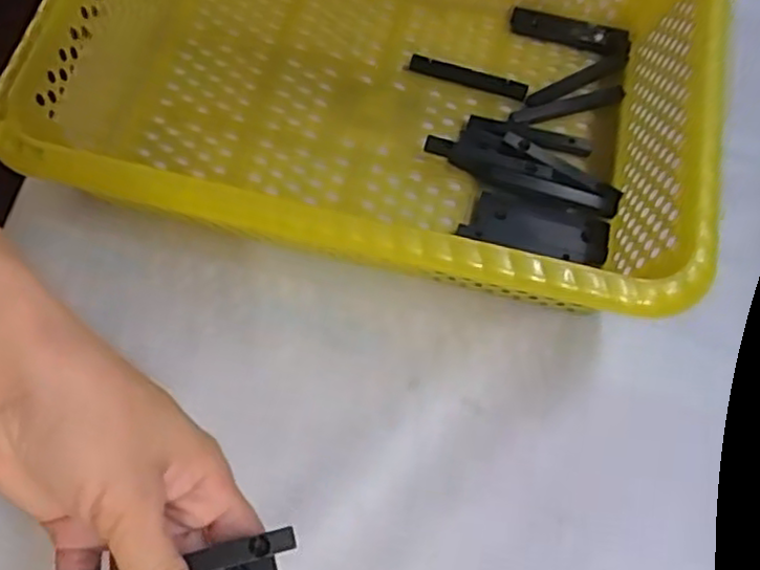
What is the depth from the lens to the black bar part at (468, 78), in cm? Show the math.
Opposite edges: (408, 62), (527, 95)
Real size across the line of sight ≈ 7.8 cm
Size in the image = √((527 − 408)² + (95 − 62)²) = 123 px
Focal length ≈ 720 px
Distance = focal length × real size ÷ size in the image = 720 × 7.8 ÷ 123 = 45.7 cm
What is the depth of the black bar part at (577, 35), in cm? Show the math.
Opposite edges: (509, 20), (630, 47)
Real size across the line of sight ≈ 8.0 cm
Size in the image = √((630 − 509)² + (47 − 20)²) = 124 px
Distance = focal length × real size ÷ size in the image = 720 × 8.0 ÷ 124 = 46.5 cm
